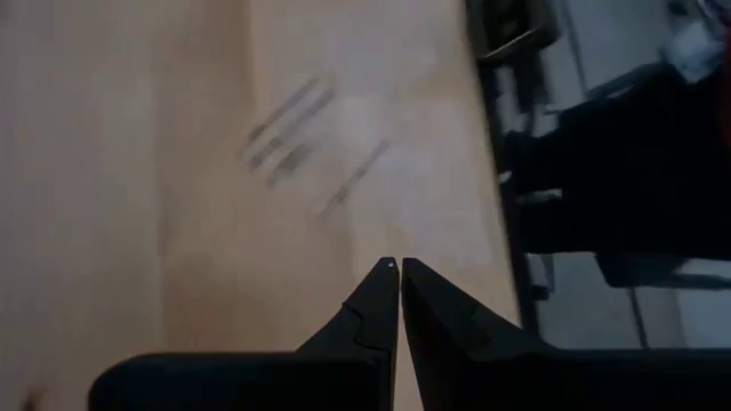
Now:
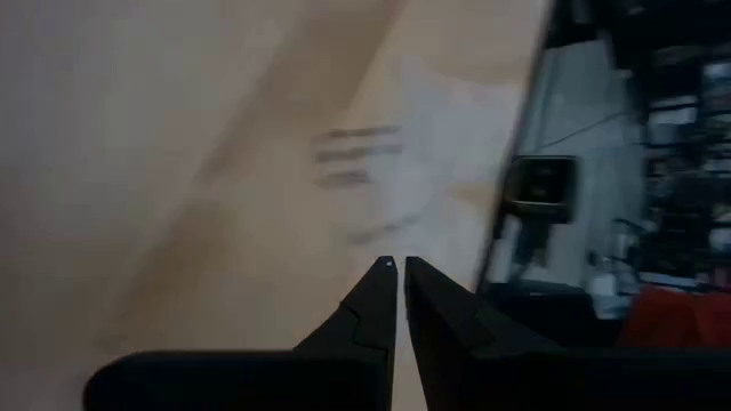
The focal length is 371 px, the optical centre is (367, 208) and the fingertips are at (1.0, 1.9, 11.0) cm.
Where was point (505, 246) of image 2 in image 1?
[506, 101]
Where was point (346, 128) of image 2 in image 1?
[264, 117]
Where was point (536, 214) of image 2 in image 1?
[518, 49]
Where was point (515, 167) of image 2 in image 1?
[475, 12]
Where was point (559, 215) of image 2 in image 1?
[539, 40]
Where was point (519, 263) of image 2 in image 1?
[524, 112]
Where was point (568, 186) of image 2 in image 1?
[532, 5]
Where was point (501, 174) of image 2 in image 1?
[462, 28]
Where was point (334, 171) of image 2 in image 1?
[275, 165]
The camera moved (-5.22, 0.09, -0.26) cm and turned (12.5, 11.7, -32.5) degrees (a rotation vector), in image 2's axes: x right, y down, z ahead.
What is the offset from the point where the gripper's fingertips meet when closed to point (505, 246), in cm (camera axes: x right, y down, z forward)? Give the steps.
Same point in image 1: (506, 101)
Lens distortion: small
With the camera's turn undone = (506, 101) rotated by (-12.5, -11.7, 32.5) degrees = (437, 248)
Parallax in x = 437 - 505 = -68 px
Pixels from centre = 437 - 367 = 70 px
Depth = (focal length × move right - pixels from centre × move ahead) / parallax = (371 × (-5.22) - 70 × (-0.26)) / (-68) = (-1936.62 - (-18.2)) / (-68) = -1918.42 / (-68) = 28.2 cm
Right of the camera = (x - centre x) × depth / focal length = (505 - 367) × 28.2 / 371 = 10.5 cm
Down from the camera = (y - centre y) × depth / focal length = (246 - 208) × 28.2 / 371 = 2.9 cm
From the fingertips = (right, down, depth) - fingertips = (10.5, 2.9, 28.2) - (1.0, 1.9, 11.0) = (9.5, 1.0, 17.2) cm
Between the fingers? no
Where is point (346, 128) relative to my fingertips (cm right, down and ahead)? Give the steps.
Same point in image 1: (264, 117)
Lens distortion: small
With the camera's turn undone = (264, 117) rotated by (-12.5, -11.7, 32.5) degrees = (233, 130)
Parallax in x = 233 - 346 = -113 px
Pixels from centre = 233 - 367 = -134 px
Depth = (focal length × move right - pixels from centre × move ahead) / parallax = (371 × (-5.22) - (-134) × (-0.26)) / (-113) = (-1936.62 - 34.84) / (-113) = -1971.46 / (-113) = 17.4 cm
Right of the camera = (x - centre x) × depth / focal length = (346 - 367) × 17.4 / 371 = -1.0 cm
Down from the camera = (y - centre y) × depth / focal length = (128 - 208) × 17.4 / 371 = -3.8 cm
From the fingertips = (right, down, depth) - fingertips = (-1.0, -3.8, 17.4) - (1.0, 1.9, 11.0) = (-2.0, -5.7, 6.4) cm
Between the fingers? no
